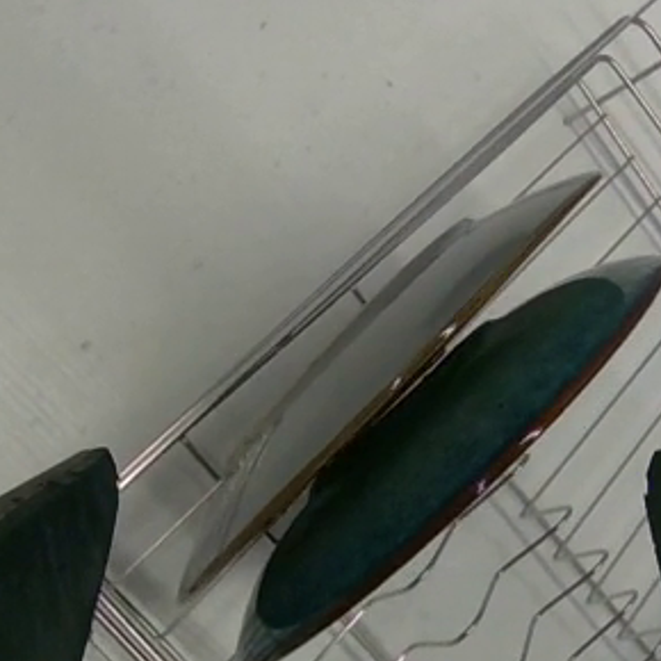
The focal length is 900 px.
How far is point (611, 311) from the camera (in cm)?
26.3
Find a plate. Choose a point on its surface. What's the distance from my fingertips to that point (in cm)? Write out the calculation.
Where the fingertips would meet: at (379, 473), depth ≈ 14.9 cm
Plate: at (434, 457), depth ≈ 24.7 cm
Ahead = object depth − fingertip depth = 24.7 − 14.9 = 9.8 cm
Right of the fingertips ≈ 1.4 cm
Down from the fingertips ≈ 1.1 cm
Total distance = √(ahead² + right² + down²) = √(9.8² + 1.4² + 1.1²) = 10.0 cm
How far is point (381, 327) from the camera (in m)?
0.29
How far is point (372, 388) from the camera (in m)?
0.24
